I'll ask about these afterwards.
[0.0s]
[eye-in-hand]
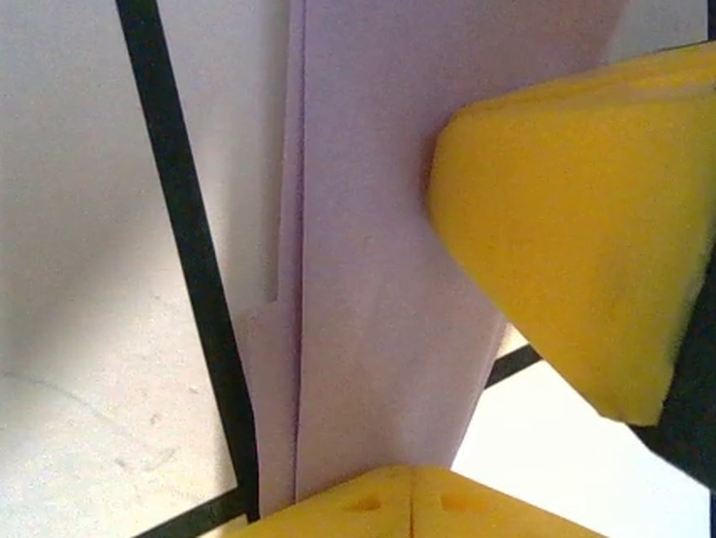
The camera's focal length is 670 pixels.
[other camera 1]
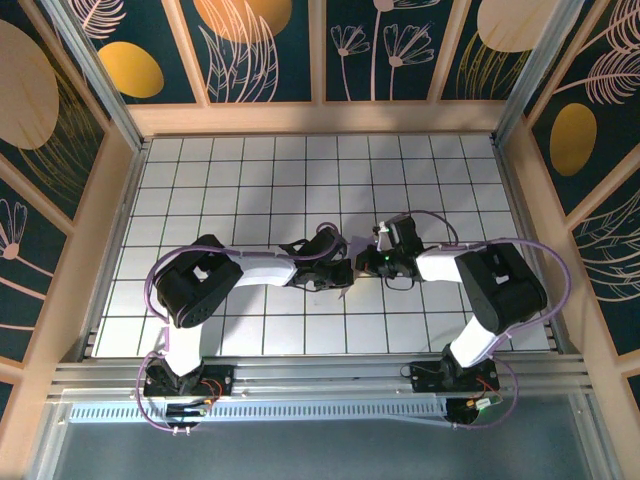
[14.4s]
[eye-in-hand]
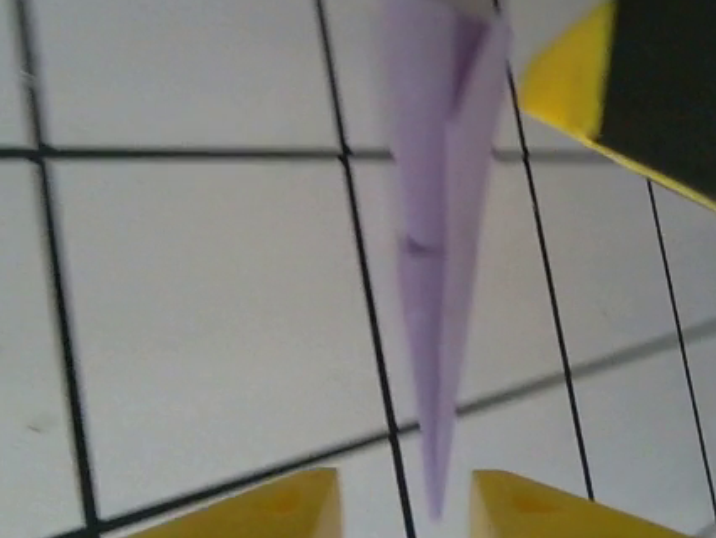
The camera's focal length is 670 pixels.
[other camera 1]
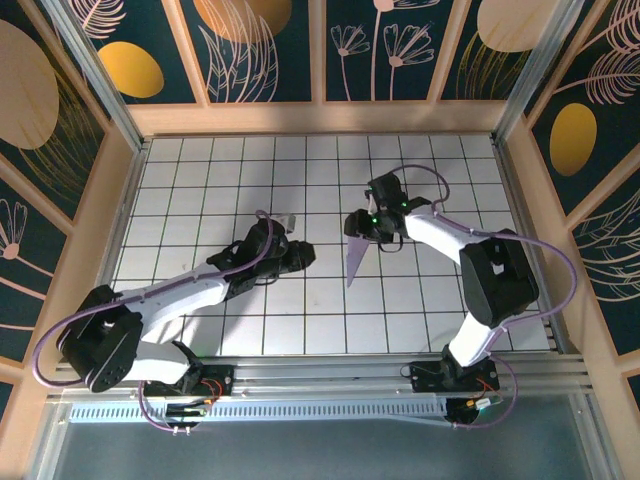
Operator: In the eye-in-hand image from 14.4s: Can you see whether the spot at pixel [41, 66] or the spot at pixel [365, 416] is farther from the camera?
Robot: the spot at pixel [365, 416]
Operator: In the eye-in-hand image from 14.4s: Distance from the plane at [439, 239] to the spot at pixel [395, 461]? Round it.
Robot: 9 cm
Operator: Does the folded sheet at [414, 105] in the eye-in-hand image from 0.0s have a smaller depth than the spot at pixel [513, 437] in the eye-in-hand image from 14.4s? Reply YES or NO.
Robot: YES
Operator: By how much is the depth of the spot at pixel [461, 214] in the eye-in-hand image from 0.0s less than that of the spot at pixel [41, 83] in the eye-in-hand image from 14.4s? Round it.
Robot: 10 cm
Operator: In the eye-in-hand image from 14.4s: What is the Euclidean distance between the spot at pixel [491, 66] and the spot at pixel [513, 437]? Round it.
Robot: 16 cm
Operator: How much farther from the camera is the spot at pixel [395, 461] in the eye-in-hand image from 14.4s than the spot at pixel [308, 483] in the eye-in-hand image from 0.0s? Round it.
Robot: 15 cm
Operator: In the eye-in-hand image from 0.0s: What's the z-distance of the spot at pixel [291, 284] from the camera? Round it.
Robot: 8 cm
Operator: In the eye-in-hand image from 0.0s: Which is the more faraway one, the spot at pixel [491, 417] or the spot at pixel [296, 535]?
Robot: the spot at pixel [491, 417]
